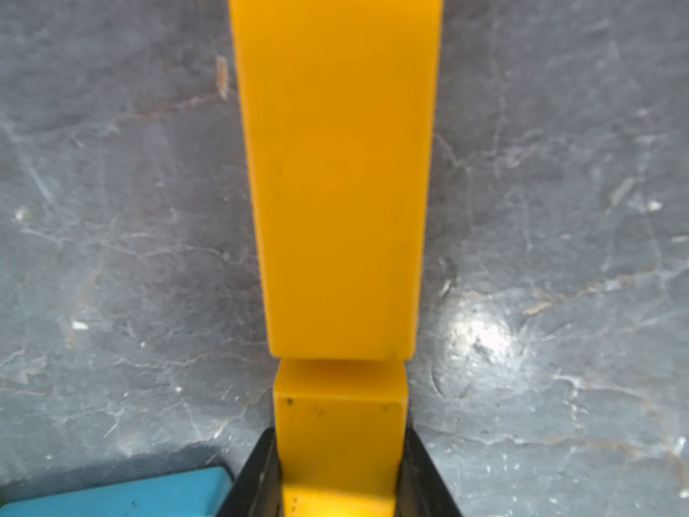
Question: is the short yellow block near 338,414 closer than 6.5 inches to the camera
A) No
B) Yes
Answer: B

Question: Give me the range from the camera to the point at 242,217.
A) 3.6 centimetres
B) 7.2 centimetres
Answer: B

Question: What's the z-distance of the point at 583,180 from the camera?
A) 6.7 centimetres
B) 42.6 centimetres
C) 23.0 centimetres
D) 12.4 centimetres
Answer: A

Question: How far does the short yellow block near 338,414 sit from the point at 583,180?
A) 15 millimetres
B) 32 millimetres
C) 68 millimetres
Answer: C

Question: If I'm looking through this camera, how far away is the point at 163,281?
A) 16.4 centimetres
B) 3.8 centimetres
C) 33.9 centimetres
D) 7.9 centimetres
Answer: D

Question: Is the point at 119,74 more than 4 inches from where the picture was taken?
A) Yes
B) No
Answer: B

